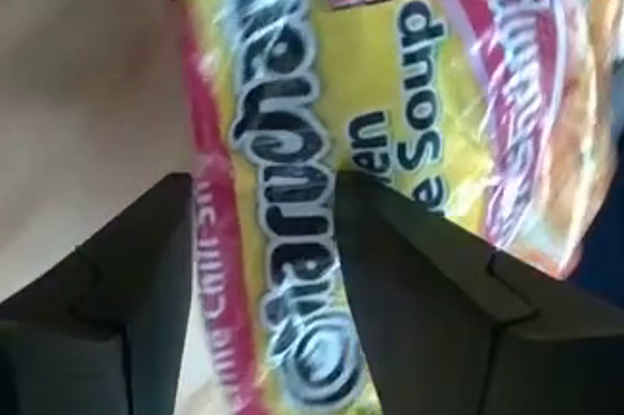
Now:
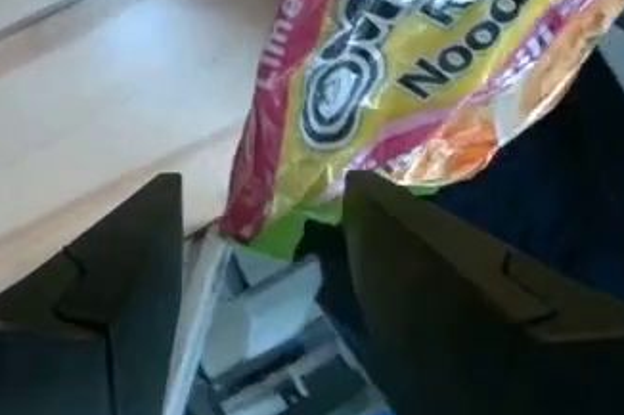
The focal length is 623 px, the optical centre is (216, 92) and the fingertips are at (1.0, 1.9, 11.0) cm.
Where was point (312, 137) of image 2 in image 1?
[312, 403]
